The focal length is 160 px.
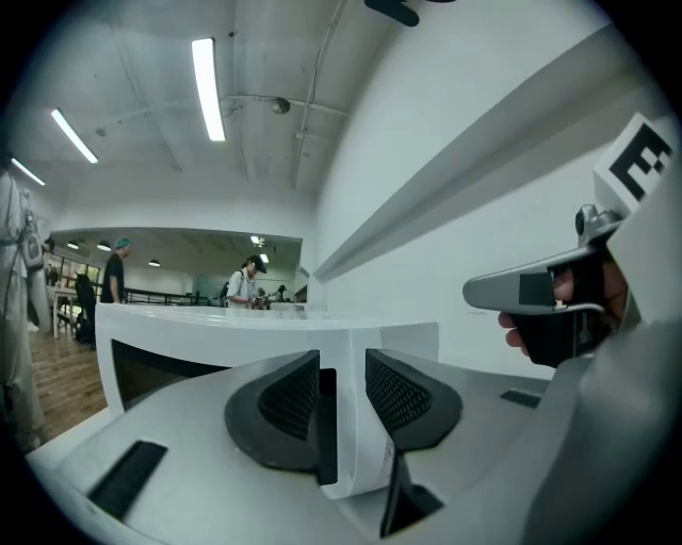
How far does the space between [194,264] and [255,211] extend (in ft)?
10.082

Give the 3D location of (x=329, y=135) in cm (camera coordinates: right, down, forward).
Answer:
(-15.7, -174.2, 170.0)

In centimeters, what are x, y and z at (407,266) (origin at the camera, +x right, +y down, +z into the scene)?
(32.7, -2.3, 77.0)

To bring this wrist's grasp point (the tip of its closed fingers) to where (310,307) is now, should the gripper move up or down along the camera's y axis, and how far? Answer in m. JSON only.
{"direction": "down", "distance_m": 0.399}

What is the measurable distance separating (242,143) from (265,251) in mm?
2988

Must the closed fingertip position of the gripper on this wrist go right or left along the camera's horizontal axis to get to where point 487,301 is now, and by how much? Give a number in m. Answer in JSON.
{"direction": "right", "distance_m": 0.100}

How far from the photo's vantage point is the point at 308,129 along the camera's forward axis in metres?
1.598

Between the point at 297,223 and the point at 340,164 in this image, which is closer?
the point at 340,164

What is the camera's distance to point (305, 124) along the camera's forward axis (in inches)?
59.72

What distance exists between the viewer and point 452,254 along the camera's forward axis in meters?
0.532

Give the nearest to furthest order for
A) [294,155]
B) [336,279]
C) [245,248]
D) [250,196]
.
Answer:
[336,279], [294,155], [250,196], [245,248]

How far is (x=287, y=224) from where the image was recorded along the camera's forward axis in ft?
8.556

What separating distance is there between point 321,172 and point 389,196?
2.181 meters

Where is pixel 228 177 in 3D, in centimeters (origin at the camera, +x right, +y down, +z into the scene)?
(-208.8, -173.8, 235.4)

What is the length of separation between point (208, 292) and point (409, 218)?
5010 millimetres

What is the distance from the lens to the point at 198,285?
3563mm

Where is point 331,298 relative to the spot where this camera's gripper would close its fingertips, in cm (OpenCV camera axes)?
(-13.4, 28.7, 186.7)

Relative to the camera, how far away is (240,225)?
233.8 centimetres

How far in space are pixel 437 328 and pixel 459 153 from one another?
1.847 feet

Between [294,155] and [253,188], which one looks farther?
[253,188]

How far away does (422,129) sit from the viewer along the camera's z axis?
45.1 cm

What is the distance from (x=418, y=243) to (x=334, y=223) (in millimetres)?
969

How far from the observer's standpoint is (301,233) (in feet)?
8.751

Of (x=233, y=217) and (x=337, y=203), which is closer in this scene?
(x=337, y=203)

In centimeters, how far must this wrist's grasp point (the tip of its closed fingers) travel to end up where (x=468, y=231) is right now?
59.1

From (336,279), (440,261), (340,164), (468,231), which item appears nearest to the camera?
(468,231)

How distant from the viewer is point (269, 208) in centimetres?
254.2
